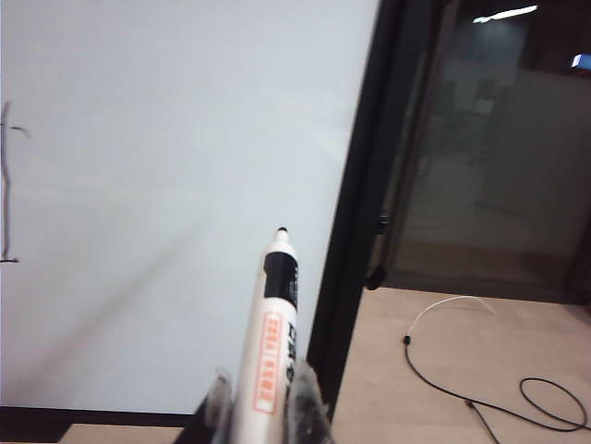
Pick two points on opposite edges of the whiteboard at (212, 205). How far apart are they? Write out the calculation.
Actual span ≈ 26.0 cm
Edges: (11, 201), (335, 208)
Span in pixels = √((335 − 11)² + (208 − 201)²) = 324 px
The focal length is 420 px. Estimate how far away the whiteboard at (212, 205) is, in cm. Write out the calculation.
Depth = focal length × actual span ÷ span in pixels = 420 × 26.0 ÷ 324 = 33.7 cm
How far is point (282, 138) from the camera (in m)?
0.336
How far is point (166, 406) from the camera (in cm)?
41.7
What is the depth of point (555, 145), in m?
2.107
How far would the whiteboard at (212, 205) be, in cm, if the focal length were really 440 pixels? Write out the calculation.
Depth = focal length × actual span ÷ span in pixels = 440 × 26.0 ÷ 324 = 35.3 cm
